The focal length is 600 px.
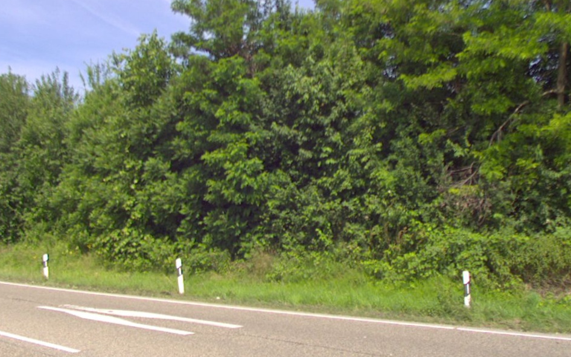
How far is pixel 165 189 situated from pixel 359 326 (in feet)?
38.2

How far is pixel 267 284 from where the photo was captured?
56.5ft

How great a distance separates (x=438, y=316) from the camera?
39.4 feet

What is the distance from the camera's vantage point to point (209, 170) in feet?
63.4

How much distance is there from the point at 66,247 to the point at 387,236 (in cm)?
1652

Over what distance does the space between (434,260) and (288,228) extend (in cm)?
506

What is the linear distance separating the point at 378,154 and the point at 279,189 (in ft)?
10.2

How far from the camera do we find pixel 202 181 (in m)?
19.5

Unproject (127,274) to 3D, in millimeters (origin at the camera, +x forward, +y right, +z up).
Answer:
(21382, -5773, -3402)

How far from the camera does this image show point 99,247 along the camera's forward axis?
74.4 ft

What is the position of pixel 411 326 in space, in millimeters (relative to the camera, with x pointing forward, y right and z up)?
(11040, 2263, -2605)

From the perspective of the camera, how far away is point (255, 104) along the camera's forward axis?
1897cm

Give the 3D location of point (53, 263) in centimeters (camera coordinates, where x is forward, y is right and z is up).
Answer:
(2523, -1012, -355)

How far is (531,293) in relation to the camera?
44.0ft

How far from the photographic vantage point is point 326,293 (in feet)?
45.1

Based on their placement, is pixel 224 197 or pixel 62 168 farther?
pixel 62 168

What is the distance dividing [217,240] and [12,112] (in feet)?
61.1

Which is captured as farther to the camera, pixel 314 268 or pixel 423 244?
pixel 314 268

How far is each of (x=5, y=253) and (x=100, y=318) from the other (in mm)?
21065

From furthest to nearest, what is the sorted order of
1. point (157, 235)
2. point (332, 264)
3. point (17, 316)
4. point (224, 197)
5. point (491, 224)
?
point (157, 235) → point (224, 197) → point (332, 264) → point (491, 224) → point (17, 316)

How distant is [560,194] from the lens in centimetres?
1493

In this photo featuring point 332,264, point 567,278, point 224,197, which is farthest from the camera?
point 224,197
